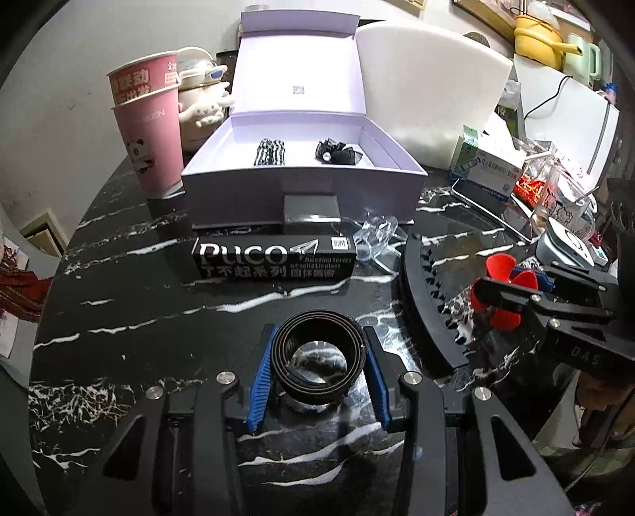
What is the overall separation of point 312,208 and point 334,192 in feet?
0.105

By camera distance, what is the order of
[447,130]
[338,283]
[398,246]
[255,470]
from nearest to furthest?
1. [255,470]
2. [338,283]
3. [398,246]
4. [447,130]

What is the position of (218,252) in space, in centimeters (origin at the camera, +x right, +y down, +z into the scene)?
(-6.8, -1.1, 16.0)

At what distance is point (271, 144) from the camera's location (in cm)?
29.2

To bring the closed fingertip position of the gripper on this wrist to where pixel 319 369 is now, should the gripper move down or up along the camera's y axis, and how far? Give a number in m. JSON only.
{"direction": "down", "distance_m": 0.026}

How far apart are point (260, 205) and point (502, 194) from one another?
15.19 inches

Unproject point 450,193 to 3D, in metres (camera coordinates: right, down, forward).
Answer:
(0.195, -0.109, 0.302)

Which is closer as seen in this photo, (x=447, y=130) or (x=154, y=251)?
(x=154, y=251)

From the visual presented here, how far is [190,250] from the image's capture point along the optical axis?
19.5 centimetres

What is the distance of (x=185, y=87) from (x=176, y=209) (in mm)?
216

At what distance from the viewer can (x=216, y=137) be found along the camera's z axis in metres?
0.257

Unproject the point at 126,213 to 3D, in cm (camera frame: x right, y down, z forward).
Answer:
(-24.0, -7.0, 23.2)

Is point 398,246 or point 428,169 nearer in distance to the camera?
point 398,246

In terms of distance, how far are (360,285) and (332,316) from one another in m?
0.075

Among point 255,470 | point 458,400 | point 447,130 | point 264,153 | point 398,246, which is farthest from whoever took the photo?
point 447,130

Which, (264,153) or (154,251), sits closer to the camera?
(154,251)

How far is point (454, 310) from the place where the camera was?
169mm

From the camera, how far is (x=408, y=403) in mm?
69

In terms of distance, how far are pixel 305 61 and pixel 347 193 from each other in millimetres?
322

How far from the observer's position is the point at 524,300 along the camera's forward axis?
11.3cm

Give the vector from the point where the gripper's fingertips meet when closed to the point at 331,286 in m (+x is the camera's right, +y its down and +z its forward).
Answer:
(0.012, -0.022, 0.049)

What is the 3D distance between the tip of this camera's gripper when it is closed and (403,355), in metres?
0.063

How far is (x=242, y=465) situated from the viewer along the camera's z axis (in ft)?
0.308

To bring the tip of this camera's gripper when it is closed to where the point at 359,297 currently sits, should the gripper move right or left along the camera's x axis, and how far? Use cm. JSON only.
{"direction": "right", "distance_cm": 3.2}

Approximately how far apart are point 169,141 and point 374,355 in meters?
0.288

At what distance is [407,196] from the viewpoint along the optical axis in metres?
0.214

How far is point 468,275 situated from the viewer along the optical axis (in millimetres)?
196
